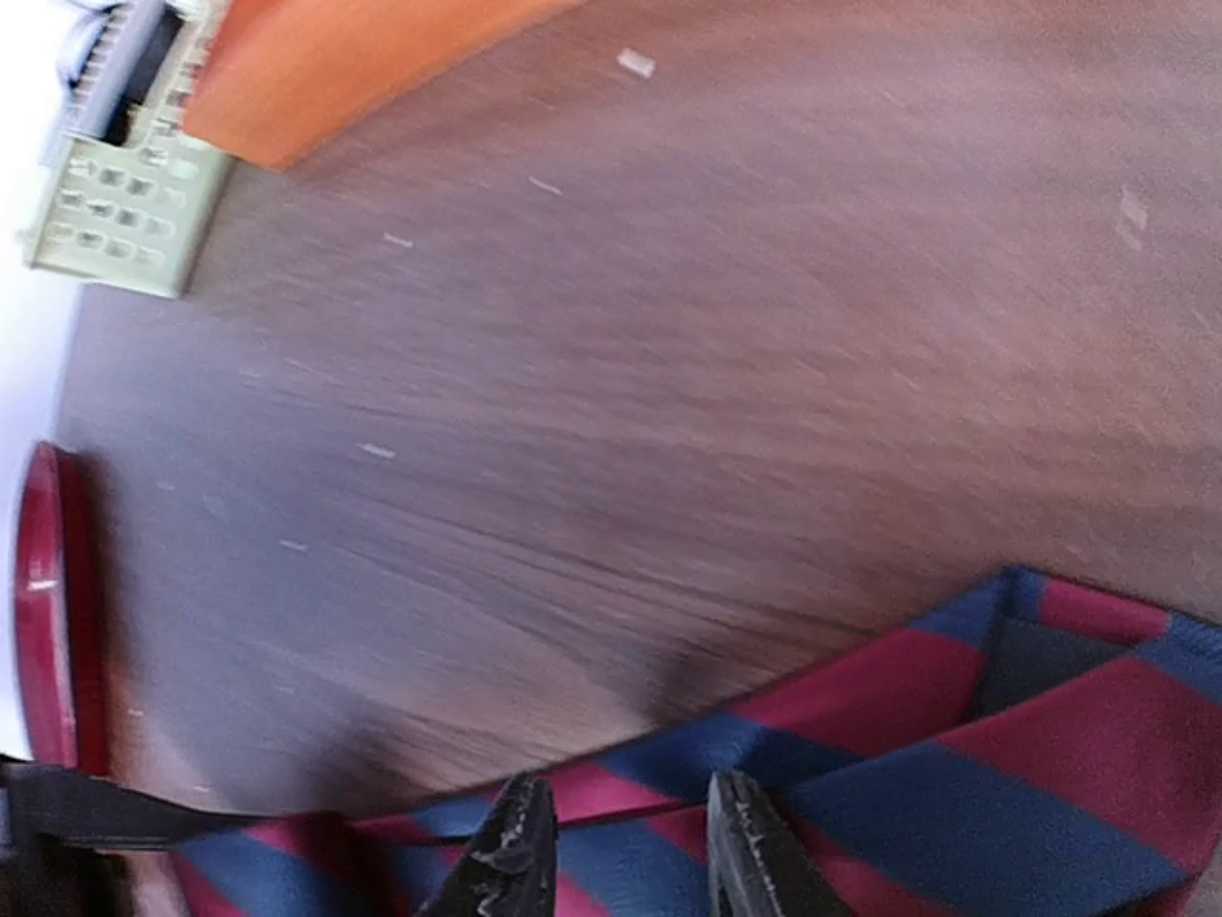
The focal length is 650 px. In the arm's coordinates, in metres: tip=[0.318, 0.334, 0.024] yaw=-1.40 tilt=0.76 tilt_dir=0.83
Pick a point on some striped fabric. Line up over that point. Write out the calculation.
Striped fabric: at (993, 765)
Where the gripper would land: (667, 779)
Gap right in the picture: about 0.055 m
Gap up in the picture: about 0.007 m
Picture right, in the arm's axes = (cos(yaw), sin(yaw)) = (cos(-1.40), sin(-1.40)) = (0.170, -0.985)
Picture up, in the arm's axes = (-sin(yaw), cos(yaw)) = (0.985, 0.170)
Move = gap right * picture right + gap up * picture up = 0.055 * (0.170, -0.985) + 0.007 * (0.985, 0.170) = (0.016, -0.053) m
Target = tip + move = (0.318, 0.334) + (0.016, -0.053) = (0.334, 0.281) m
Distance to move = sqrt(0.016^2 + (-0.053)^2) = 0.055 m
Lined up before the move (within 0.02 m)? 0.055 >= 0.02, so no
